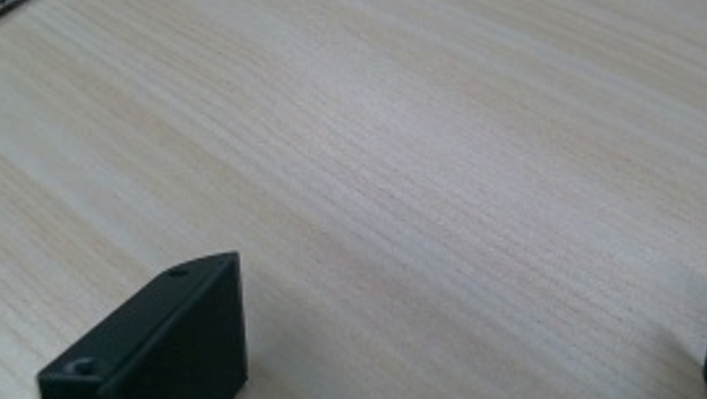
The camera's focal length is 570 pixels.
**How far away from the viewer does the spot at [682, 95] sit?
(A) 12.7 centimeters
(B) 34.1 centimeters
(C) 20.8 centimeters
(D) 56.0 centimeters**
(A) 12.7 centimeters

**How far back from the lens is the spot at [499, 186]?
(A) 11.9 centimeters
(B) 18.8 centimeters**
(A) 11.9 centimeters

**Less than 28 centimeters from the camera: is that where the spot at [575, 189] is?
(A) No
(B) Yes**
(B) Yes

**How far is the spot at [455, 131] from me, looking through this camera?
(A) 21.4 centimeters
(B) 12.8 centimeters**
(B) 12.8 centimeters

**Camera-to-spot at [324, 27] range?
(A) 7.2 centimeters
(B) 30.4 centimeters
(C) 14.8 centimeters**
(C) 14.8 centimeters

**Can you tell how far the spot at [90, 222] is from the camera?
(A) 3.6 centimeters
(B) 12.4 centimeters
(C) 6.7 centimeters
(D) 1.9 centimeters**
(B) 12.4 centimeters

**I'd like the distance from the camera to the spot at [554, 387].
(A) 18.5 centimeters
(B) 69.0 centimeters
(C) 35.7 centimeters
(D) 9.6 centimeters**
(D) 9.6 centimeters

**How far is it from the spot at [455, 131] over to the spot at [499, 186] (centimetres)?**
1.7 centimeters

